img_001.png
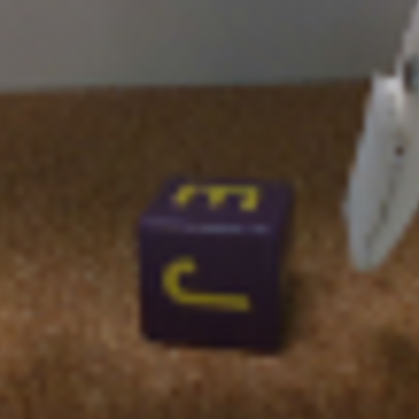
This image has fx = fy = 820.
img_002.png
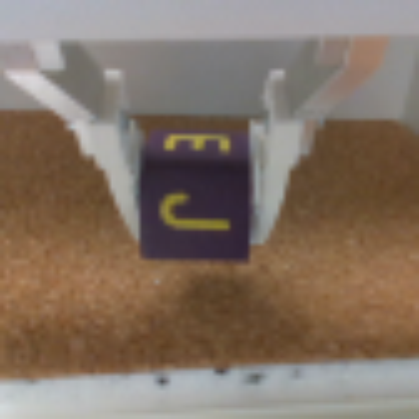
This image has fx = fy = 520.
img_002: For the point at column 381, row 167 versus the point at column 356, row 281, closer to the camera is the point at column 356, row 281.
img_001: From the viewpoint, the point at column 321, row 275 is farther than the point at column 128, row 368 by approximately 4.4 cm.
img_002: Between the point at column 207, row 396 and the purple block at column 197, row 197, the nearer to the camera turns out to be the purple block at column 197, row 197.
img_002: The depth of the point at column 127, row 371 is 18.6 cm.
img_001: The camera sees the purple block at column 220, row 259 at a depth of 19.7 cm.
